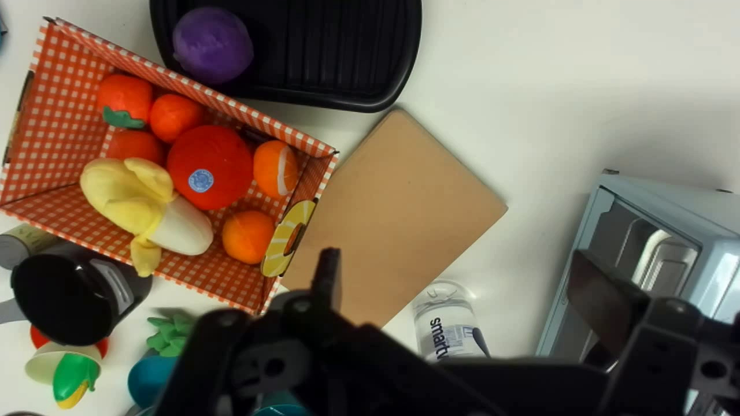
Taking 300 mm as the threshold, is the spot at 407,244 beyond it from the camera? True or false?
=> true
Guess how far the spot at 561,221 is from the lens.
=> The depth is 50 cm.
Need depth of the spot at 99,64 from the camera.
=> 41 cm from the camera.
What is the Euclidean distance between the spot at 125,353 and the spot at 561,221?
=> Roughly 58 cm.
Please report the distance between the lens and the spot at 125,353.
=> 57 cm, roughly.
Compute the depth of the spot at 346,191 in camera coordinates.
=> Looks like 47 cm.
